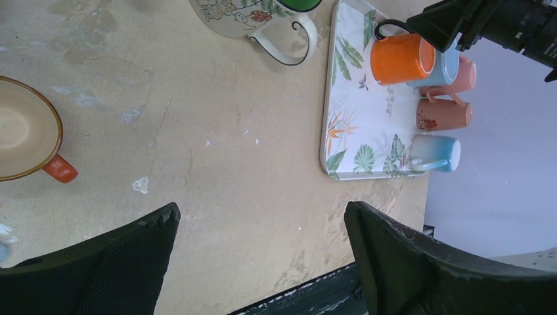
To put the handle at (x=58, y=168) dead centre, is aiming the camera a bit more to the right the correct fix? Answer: No
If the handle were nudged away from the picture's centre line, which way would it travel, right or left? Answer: Left
